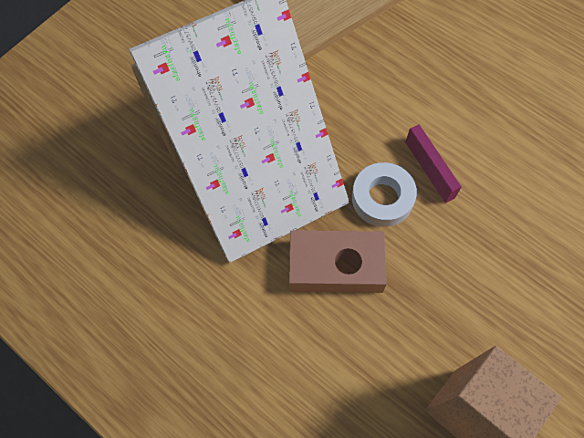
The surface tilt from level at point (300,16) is 0°.
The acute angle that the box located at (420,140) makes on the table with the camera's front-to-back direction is 25°.
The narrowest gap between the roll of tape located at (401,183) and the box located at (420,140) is 2.2 centimetres.
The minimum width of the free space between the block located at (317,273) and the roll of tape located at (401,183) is 1.6 centimetres.
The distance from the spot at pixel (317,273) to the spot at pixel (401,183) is 12.9 centimetres.
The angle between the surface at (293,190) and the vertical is 39°.
